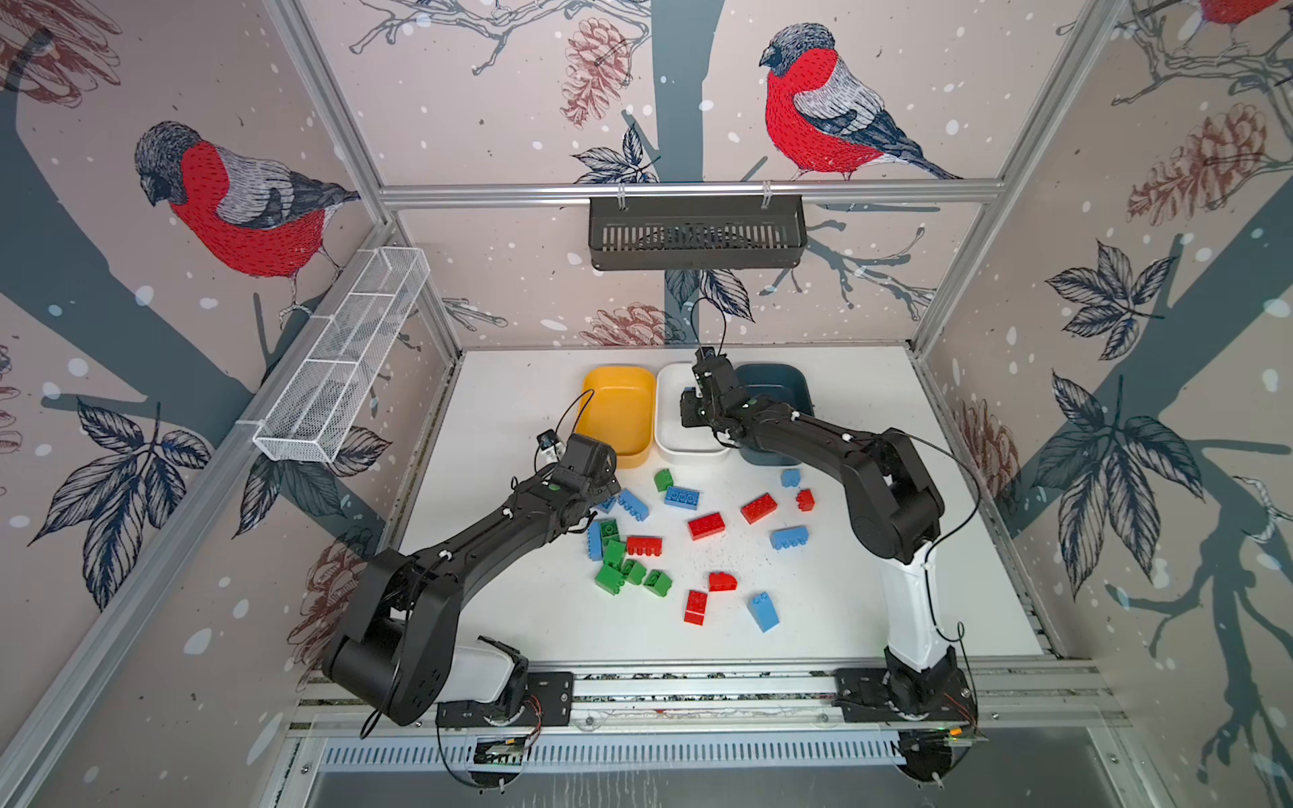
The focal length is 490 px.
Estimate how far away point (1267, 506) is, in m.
0.54
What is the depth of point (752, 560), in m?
0.89
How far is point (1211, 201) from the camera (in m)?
0.58
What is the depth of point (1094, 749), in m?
0.71
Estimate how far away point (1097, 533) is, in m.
0.76
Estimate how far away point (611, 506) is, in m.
0.95
